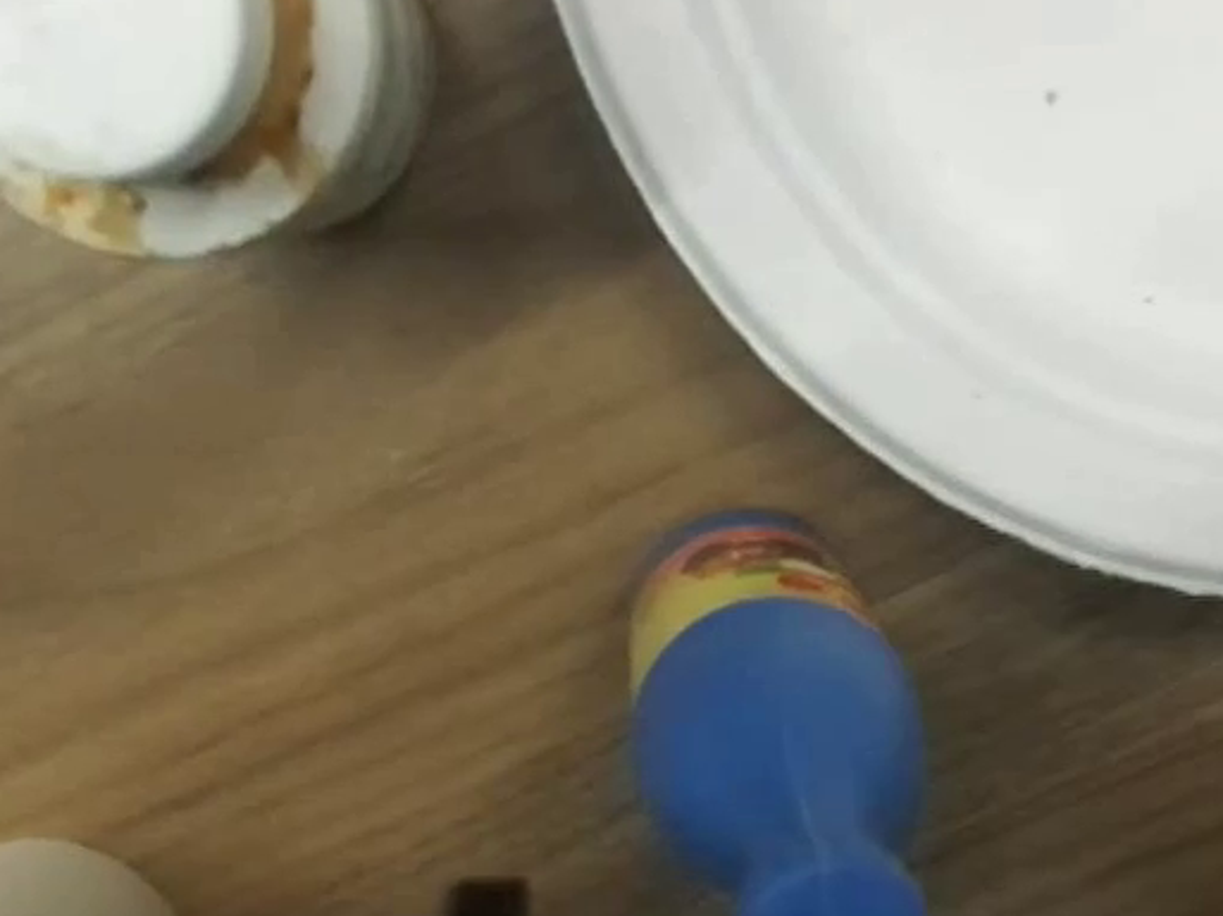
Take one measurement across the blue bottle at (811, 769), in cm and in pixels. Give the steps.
Actual size ~ 3.1 cm
Edges: (637, 776), (923, 765)
Size in the image = sqrt((923 - 637)**2 + (776 - 765)**2) = 286 px
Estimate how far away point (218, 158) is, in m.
0.16
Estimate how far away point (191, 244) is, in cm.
16.5
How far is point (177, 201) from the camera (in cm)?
16.1
